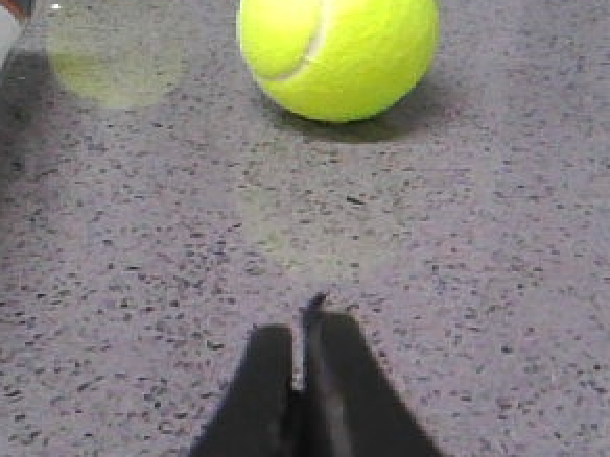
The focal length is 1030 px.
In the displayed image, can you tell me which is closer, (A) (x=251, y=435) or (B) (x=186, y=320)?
(A) (x=251, y=435)

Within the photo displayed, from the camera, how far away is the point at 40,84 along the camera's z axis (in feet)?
1.20

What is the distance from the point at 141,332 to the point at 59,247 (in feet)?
0.14

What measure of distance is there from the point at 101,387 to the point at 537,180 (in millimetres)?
154

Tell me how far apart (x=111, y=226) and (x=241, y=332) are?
0.194 feet

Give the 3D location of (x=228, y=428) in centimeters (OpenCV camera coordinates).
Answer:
(-0.7, 1.7, 9.1)

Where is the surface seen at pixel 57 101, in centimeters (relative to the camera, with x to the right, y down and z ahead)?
(-8.6, -4.4, 35.4)

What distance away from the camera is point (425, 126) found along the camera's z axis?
1.144 feet

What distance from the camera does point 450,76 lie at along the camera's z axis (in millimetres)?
385

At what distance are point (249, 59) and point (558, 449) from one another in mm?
169

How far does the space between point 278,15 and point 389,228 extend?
0.259 ft

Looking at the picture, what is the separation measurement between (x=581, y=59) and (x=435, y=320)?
18.7 cm

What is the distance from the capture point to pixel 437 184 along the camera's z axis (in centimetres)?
31.6

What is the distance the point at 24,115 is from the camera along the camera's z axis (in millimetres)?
342

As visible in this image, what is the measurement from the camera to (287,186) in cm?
31.1

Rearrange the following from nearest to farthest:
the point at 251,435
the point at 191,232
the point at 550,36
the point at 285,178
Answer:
the point at 251,435
the point at 191,232
the point at 285,178
the point at 550,36

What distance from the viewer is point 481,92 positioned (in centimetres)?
37.4

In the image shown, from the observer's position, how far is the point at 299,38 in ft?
1.04

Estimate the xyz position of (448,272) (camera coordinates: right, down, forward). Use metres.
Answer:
(0.038, 0.011, 0.277)

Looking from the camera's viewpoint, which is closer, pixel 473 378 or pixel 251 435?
pixel 251 435

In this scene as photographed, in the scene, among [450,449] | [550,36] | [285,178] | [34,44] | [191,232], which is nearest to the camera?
[450,449]

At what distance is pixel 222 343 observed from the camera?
0.815ft

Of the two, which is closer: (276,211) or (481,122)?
(276,211)
